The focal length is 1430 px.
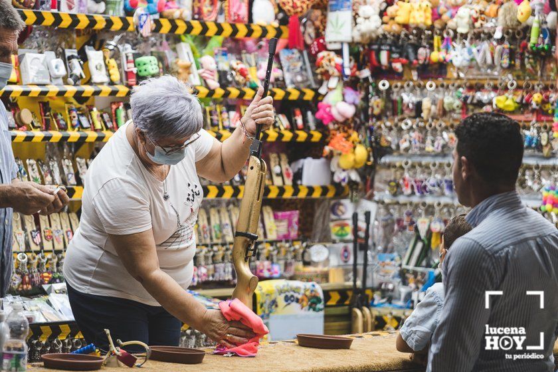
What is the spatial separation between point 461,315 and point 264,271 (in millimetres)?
6532

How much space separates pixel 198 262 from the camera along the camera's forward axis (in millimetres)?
9666

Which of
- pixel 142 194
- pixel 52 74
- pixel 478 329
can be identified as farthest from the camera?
pixel 52 74

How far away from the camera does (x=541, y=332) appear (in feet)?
12.2

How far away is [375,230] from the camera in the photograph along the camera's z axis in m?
10.4

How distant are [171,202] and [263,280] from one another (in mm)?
5117

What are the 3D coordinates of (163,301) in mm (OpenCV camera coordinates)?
(-375, 373, 4629)

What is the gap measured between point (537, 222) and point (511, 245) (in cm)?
18

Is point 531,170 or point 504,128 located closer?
point 504,128

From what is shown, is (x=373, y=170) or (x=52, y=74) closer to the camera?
(x=52, y=74)

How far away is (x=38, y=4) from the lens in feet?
28.2

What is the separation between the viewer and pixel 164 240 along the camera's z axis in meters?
4.96

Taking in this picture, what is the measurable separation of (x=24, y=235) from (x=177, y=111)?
168 inches

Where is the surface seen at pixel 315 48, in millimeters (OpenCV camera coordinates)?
(260, -984, 10265)

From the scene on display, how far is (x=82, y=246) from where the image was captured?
4.97 m

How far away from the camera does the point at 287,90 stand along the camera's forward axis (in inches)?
399

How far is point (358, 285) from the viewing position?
408 inches

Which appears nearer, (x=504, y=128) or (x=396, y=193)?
(x=504, y=128)

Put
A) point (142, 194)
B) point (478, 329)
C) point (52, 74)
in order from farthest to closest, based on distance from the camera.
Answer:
point (52, 74), point (142, 194), point (478, 329)

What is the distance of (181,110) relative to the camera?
4623mm

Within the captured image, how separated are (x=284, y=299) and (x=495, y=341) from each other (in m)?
5.48

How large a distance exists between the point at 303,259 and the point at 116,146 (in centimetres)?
578

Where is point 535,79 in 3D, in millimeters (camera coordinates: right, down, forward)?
(1668, -695, 9322)
